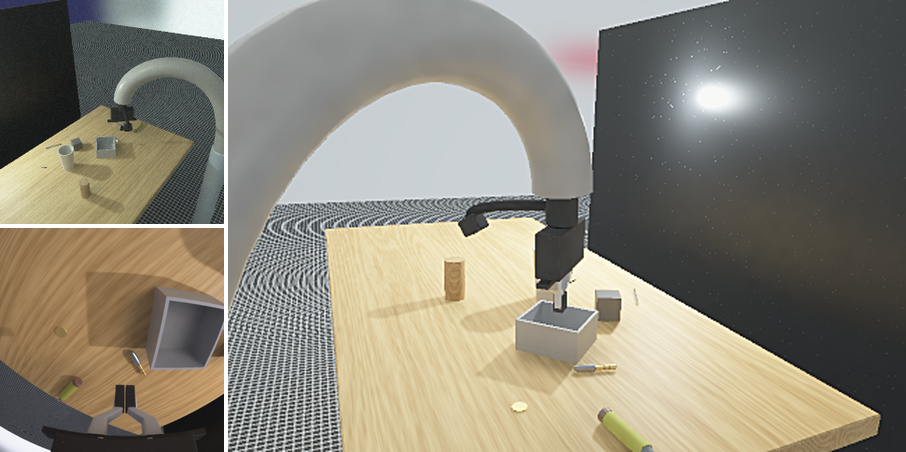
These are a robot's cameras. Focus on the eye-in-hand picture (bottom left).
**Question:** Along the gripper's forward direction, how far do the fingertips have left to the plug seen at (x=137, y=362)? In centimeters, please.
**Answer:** 8.3

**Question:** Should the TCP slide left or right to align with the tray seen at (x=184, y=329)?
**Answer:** right

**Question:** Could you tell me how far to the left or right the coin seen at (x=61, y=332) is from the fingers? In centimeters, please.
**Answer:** 9.5 left

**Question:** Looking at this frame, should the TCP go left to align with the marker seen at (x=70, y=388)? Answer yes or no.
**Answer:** Yes.

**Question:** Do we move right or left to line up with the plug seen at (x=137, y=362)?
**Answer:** right

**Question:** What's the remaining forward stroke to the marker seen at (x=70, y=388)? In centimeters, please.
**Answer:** 7.3

